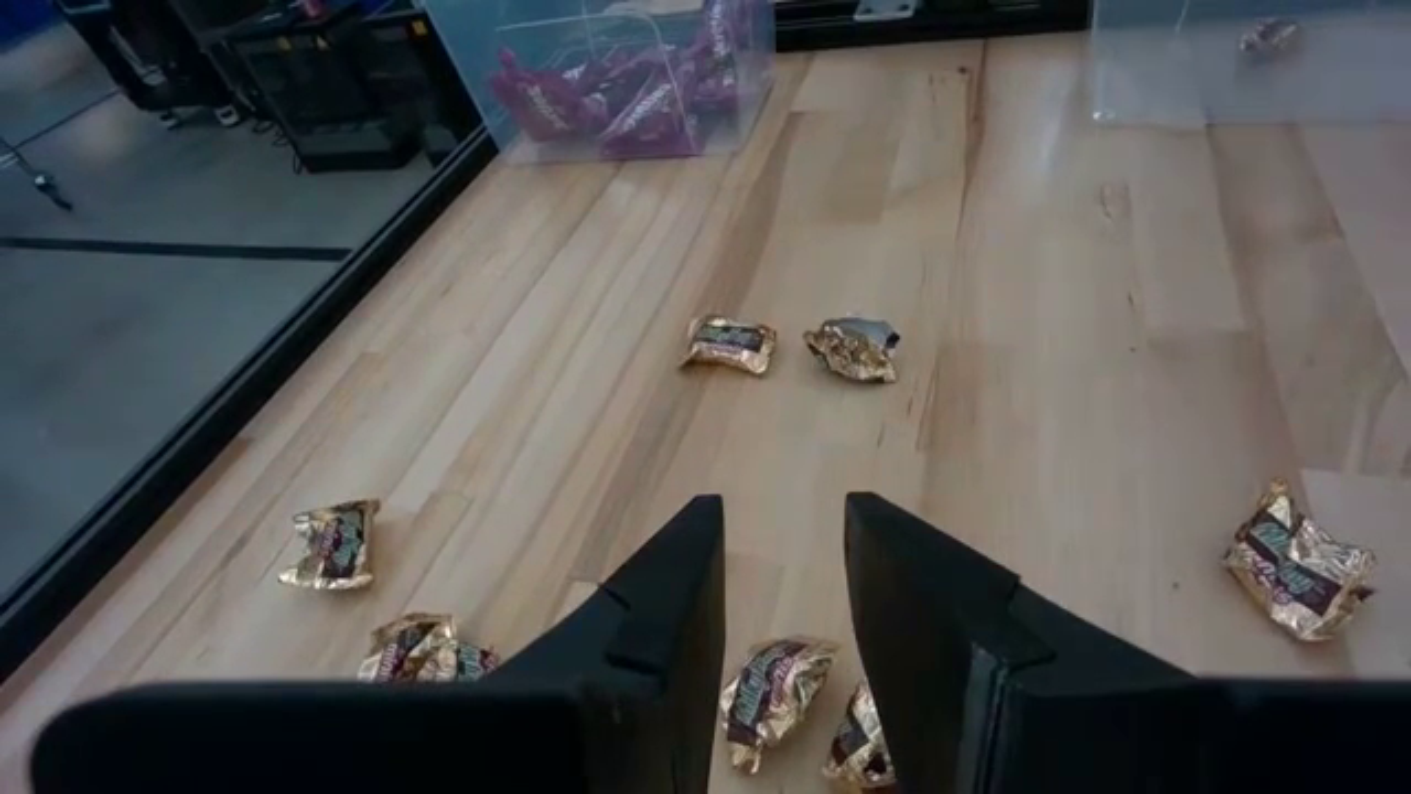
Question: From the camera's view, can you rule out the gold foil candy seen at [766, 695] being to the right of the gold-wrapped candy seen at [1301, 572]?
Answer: yes

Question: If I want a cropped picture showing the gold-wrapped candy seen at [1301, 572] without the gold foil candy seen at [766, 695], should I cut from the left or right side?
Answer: left

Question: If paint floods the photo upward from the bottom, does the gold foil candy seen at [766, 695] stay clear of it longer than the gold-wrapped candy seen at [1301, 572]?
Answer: no

